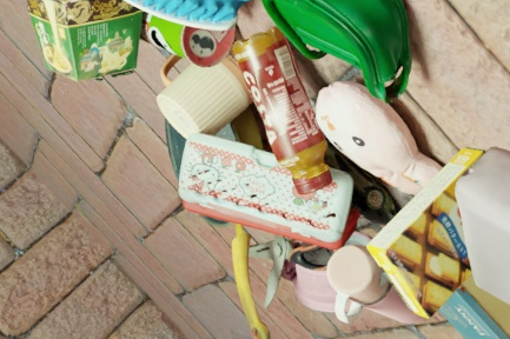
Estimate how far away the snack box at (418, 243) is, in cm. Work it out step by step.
Edge pixels: (374, 260), (484, 152)
Actual size across the line of sight ~ 14.2 cm
Apparent size = sqrt((484 - 374)**2 + (260 - 152)**2) = 154 px
Focal length ~ 1080 px
Distance = focal length * actual size / apparent size = 1080 * 14.2 / 154 = 99.6 cm
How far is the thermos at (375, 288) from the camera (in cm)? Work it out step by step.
Edge pixels: (346, 244), (414, 324)
Actual size across the line of sight ~ 11.9 cm
Apparent size = sqrt((414 - 346)**2 + (324 - 244)**2) = 105 px
Distance = focal length * actual size / apparent size = 1080 * 11.9 / 105 = 122.4 cm
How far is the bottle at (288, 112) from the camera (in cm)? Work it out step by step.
Edge pixels: (254, 34), (317, 189)
Actual size across the line of sight ~ 17.6 cm
Apparent size = sqrt((317 - 254)**2 + (189 - 34)**2) = 167 px
Distance = focal length * actual size / apparent size = 1080 * 17.6 / 167 = 113.8 cm
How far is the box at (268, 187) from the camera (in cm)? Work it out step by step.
Edge pixels: (181, 168), (359, 216)
Actual size across the line of sight ~ 20.7 cm
Apparent size = sqrt((359 - 181)**2 + (216 - 168)**2) = 184 px
Distance = focal length * actual size / apparent size = 1080 * 20.7 / 184 = 121.5 cm
